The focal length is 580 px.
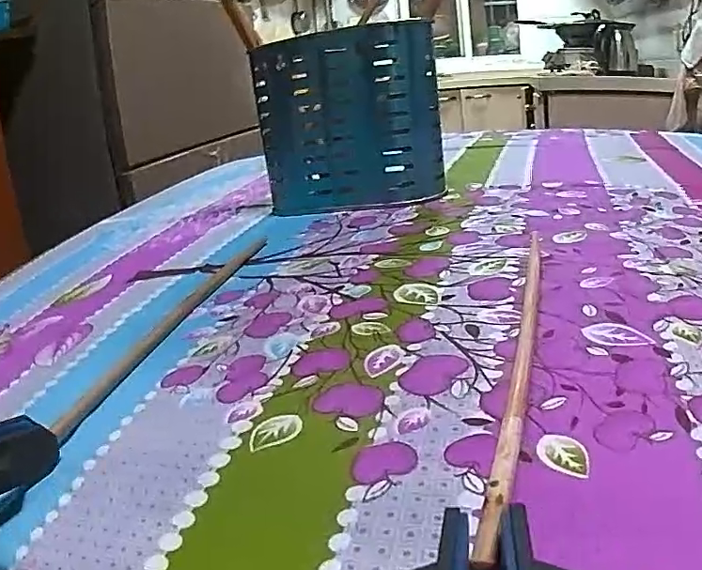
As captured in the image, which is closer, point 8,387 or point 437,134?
point 8,387

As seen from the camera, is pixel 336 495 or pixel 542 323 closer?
pixel 336 495

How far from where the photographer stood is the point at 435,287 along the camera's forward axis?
27.3 cm

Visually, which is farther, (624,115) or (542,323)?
(624,115)

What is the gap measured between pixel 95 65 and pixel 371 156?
83.9 cm

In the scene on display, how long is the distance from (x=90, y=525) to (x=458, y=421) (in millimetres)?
121

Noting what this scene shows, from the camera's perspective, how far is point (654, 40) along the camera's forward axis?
2159 mm

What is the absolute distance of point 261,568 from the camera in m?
0.129

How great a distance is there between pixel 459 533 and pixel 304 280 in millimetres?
220

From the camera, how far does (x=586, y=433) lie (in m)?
0.152

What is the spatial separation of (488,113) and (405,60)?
288.7cm

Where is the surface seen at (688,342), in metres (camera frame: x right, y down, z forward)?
(0.124, 0.018, 0.187)

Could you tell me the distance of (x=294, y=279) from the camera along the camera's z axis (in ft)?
1.051

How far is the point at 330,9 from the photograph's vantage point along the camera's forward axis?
3483mm

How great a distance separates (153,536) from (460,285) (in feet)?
0.585

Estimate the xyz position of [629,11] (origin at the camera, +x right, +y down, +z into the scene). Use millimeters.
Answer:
(1222, -1384, 2328)

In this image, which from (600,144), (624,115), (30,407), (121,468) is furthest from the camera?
(624,115)

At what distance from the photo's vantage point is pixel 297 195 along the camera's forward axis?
46.3cm

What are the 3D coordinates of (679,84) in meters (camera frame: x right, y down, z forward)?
(0.900, -0.630, 1.410)

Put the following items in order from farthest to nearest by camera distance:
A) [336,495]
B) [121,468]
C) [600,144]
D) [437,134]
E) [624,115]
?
[624,115] → [600,144] → [437,134] → [121,468] → [336,495]

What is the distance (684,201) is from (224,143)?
1.136 m

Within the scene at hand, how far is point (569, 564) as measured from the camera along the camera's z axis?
4.33 inches

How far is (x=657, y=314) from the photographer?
0.697 ft
